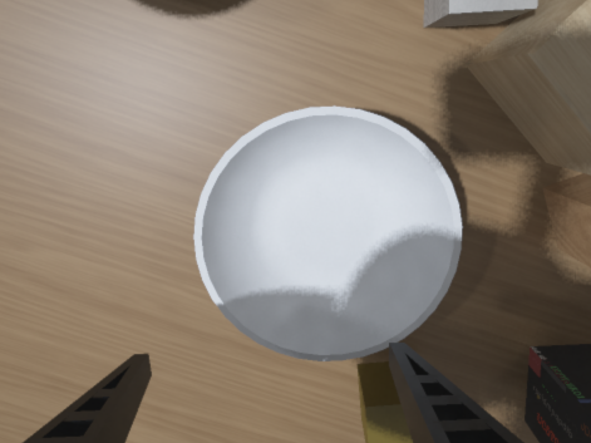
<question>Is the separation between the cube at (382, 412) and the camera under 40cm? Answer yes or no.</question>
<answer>yes</answer>
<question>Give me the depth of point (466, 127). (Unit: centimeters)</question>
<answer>19.5</answer>
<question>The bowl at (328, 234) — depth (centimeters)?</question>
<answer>20.5</answer>
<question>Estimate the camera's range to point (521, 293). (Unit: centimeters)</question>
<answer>21.5</answer>
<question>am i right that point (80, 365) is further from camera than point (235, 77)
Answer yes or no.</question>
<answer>yes</answer>
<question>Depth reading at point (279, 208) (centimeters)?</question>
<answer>20.2</answer>
